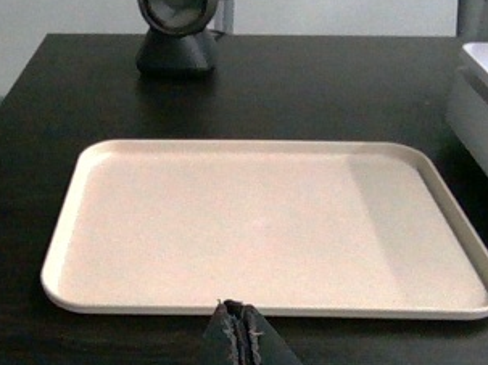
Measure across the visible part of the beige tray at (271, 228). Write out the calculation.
Physical size: about 30.5 cm
Edges: (57, 224), (475, 232)
Apparent size = sqrt((475 - 57)^2 + (232 - 224)^2) = 418 px
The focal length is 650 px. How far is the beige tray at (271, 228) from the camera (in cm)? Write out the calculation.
Depth = focal length * physical size / apparent size = 650 * 30.5 / 418 = 47.4 cm
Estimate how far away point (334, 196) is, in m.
0.532
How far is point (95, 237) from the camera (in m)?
0.490
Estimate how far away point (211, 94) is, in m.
0.718
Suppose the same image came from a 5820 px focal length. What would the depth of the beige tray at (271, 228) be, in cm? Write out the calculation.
Depth = focal length * physical size / apparent size = 5820 * 30.5 / 418 = 424.7 cm
